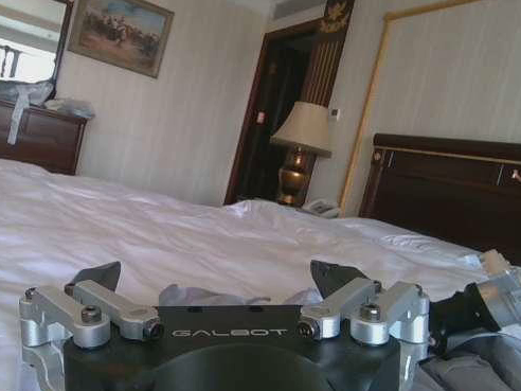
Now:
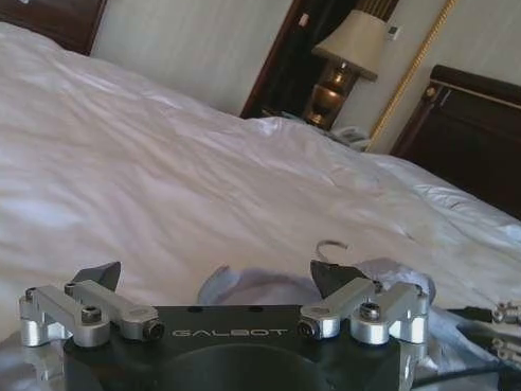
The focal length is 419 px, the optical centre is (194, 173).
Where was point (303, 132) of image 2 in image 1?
[270, 208]
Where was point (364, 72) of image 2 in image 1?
[319, 151]
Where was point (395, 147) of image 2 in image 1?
[361, 210]
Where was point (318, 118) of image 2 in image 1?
[289, 198]
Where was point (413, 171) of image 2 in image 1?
[378, 226]
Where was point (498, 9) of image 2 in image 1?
[410, 81]
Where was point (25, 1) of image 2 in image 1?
[13, 142]
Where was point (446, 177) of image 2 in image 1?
[411, 227]
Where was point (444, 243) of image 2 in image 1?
[393, 270]
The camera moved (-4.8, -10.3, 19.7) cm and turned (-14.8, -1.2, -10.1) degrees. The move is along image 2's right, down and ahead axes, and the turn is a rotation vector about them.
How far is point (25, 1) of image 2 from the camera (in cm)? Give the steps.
Match in image 1: (13, 142)
Lens distortion: small
Corrected for the turn = (13, 142) rotated by (14.8, 1.2, 10.1) degrees = (31, -3)
Shift in x = 31 − 25 = 6 px, too small to triangulate
Estimated depth ≈ 257.9 cm
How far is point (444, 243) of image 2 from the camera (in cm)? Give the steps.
Match in image 1: (393, 270)
Lens distortion: small
Corrected for the turn = (393, 270) rotated by (14.8, 1.2, 10.1) degrees = (386, 194)
Shift in x = 386 − 444 = -58 px
Pixels from centre = 386 − 194 = 192 px
Depth = (focal length × move right − pixels from centre × move ahead) / shift = (419 × (-4.8) − 192 × 19.7) / (-58) = (-2011.2 − 3782.4) / (-58) = -5793.6 / (-58) = 99.9 cm
